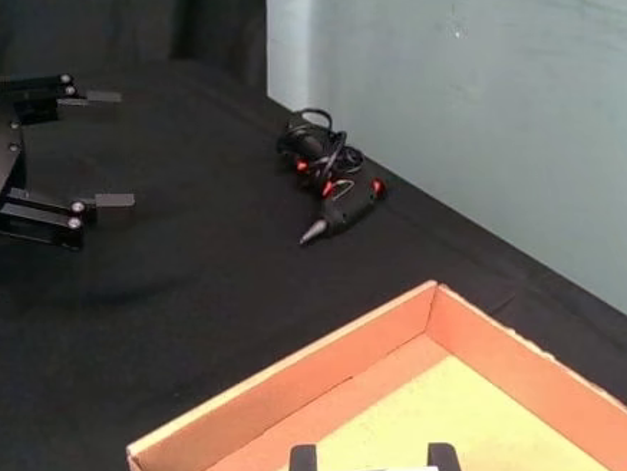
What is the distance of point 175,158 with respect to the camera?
0.533 m

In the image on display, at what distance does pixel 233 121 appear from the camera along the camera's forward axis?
2.031 feet

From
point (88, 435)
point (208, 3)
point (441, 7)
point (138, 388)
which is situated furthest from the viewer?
point (208, 3)

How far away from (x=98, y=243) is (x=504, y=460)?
0.305 m

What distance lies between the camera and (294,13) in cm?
101.8

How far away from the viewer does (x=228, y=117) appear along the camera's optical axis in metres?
0.626

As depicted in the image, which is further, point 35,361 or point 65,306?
point 65,306

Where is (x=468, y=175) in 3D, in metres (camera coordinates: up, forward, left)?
(0.088, 0.838, -0.230)

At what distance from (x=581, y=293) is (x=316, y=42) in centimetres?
77.1

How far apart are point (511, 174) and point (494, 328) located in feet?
1.659

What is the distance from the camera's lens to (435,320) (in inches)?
13.76

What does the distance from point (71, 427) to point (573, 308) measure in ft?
1.093

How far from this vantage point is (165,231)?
0.432 metres

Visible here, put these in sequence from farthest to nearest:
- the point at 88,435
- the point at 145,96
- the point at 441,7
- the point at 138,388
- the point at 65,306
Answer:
the point at 441,7 > the point at 145,96 > the point at 65,306 > the point at 138,388 > the point at 88,435

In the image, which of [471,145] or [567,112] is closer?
[567,112]

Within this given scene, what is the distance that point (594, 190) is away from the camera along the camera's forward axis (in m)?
0.681

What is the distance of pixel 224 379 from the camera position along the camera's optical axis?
317 mm

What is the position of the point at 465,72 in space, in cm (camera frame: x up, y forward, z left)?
(22.7, 79.6, -21.3)

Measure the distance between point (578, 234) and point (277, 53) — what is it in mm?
611

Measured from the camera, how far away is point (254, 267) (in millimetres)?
407

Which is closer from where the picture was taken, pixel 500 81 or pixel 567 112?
pixel 567 112

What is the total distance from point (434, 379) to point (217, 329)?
135 mm

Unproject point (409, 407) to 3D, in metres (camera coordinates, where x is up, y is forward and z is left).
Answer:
(-0.096, 0.308, -0.054)
